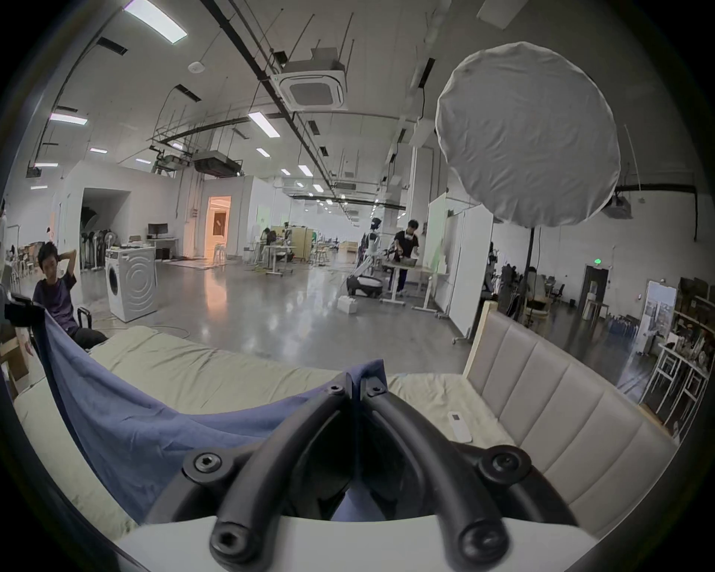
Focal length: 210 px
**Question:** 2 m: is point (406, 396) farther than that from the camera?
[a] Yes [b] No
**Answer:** b

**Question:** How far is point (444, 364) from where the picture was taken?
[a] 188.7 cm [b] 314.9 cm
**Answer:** a

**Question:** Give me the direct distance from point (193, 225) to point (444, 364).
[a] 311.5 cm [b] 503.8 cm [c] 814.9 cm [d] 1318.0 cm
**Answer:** c

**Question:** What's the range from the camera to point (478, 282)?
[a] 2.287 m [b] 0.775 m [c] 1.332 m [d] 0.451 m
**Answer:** a

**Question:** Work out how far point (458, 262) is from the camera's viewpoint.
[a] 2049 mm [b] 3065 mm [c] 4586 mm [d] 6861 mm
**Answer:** b

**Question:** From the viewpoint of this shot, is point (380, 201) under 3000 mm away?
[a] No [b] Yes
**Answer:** a

